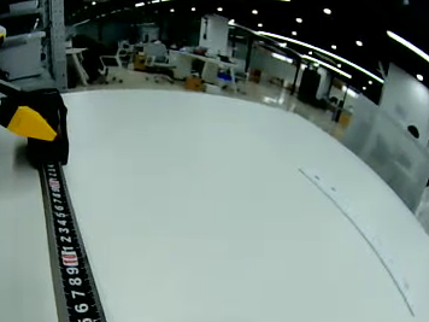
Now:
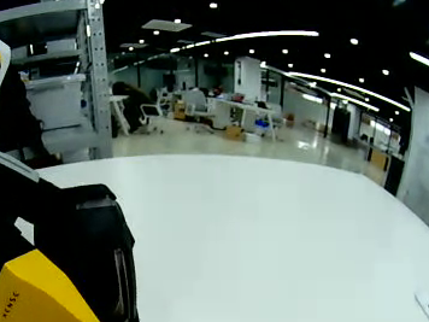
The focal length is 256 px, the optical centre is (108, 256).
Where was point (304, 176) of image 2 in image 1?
[221, 103]
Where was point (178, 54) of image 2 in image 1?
[143, 9]
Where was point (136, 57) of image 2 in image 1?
[99, 10]
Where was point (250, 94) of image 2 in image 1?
[213, 48]
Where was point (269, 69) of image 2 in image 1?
[237, 26]
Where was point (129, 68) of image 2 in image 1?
[91, 21]
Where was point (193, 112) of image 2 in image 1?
[153, 63]
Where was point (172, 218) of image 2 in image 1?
[101, 118]
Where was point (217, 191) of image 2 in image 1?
[138, 106]
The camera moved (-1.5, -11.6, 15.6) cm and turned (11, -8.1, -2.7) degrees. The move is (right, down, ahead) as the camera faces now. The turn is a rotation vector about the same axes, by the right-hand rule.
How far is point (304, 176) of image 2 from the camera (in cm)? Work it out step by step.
Same point in image 1: (221, 103)
Lens distortion: too large to triangulate
Estimated depth ≈ 39.2 cm
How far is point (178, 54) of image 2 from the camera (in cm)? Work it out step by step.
Same point in image 1: (143, 9)
Lens distortion: too large to triangulate
Estimated depth ≈ 439.1 cm
